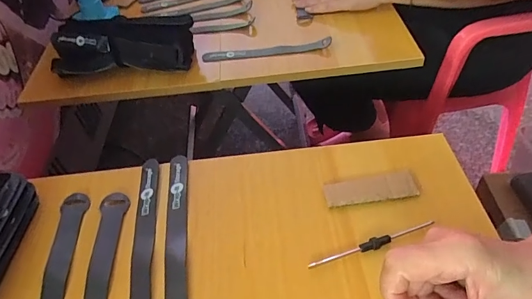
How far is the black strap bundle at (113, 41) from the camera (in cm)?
55.9
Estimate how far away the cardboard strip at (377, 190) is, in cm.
35.5
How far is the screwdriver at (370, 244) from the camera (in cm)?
31.8
